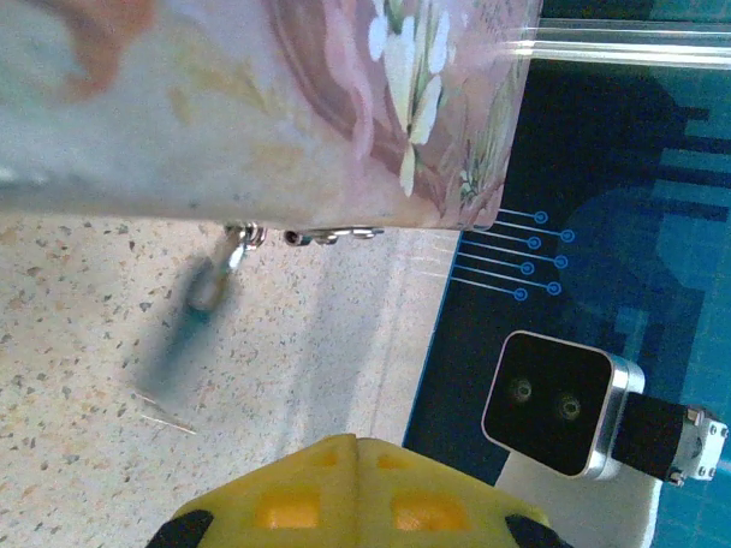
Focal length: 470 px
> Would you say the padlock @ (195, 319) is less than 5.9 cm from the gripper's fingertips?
no
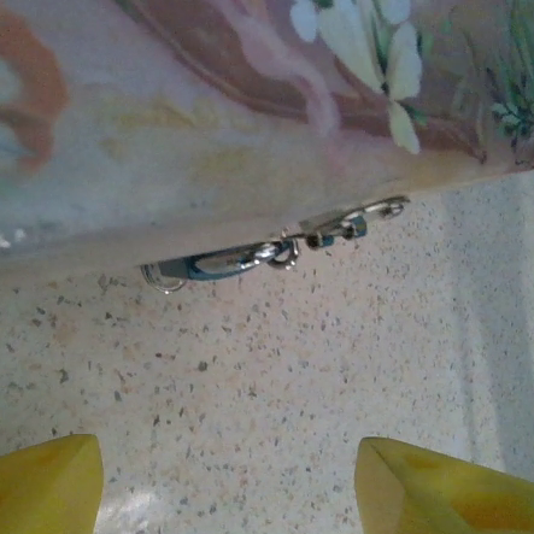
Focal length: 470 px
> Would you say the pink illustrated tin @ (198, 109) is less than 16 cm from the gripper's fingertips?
yes
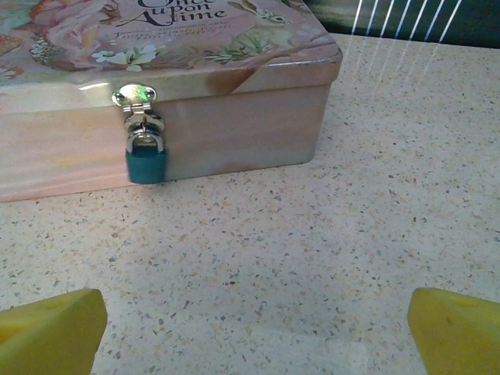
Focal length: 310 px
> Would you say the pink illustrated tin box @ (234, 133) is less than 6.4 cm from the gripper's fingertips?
no
